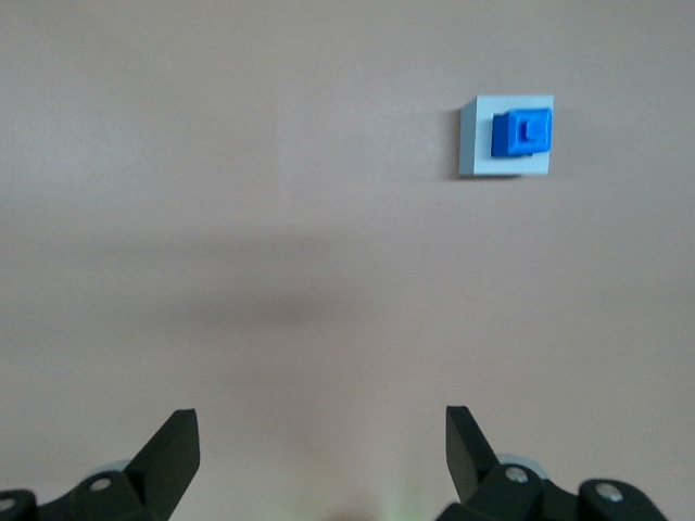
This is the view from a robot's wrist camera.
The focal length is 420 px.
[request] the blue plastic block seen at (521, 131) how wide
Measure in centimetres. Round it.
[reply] In reality, the blue plastic block seen at (521, 131) is 6 cm wide.
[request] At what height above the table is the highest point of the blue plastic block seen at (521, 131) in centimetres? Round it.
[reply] Measured up from the table, the highest point of the blue plastic block seen at (521, 131) is at 14 cm.
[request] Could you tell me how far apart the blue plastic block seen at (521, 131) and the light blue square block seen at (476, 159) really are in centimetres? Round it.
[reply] Between the blue plastic block seen at (521, 131) and the light blue square block seen at (476, 159), the distance is 7 cm.
